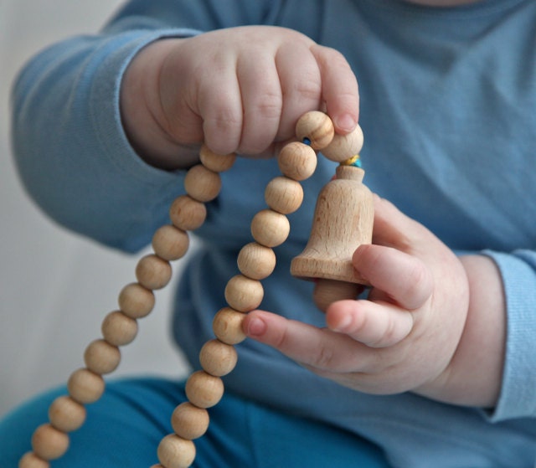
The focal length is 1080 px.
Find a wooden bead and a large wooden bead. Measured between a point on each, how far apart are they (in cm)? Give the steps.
Wooden bead: pixel (344, 146), depth ≈ 31.6 cm
Large wooden bead: pixel (297, 161), depth ≈ 30.5 cm
Offset in the image plane ≈ 1.5 cm
Depth offset = 31.6 - 30.5 = 1.1 cm
Distance = √(offset in the image plane² + depth offset²) = √(1.5² + 1.1²) = 1.9 cm
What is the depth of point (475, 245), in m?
0.414
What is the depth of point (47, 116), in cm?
41.5
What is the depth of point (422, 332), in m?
0.335
